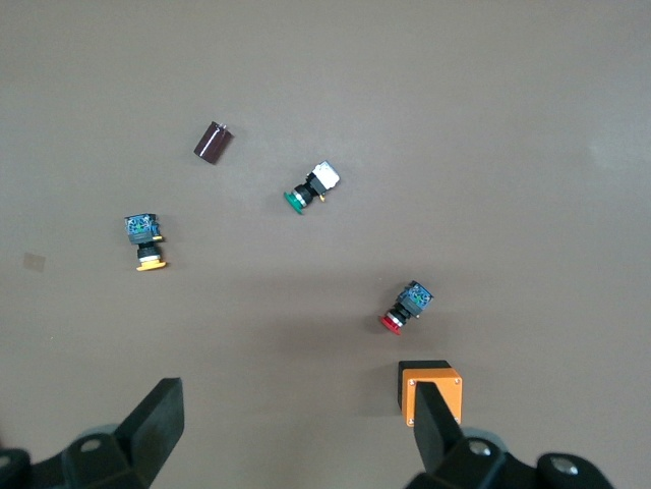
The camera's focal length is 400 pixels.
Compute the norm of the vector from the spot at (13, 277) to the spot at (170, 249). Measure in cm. They're about 23.7 centimeters apart.
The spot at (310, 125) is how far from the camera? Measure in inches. The spot at (310, 125) sits about 22.2 inches away.
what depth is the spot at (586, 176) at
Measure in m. Around 0.581 meters.
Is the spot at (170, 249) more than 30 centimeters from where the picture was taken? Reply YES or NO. YES
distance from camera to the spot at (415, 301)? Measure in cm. Somewhere near 56.7 centimeters.
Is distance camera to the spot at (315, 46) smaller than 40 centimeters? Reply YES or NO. NO
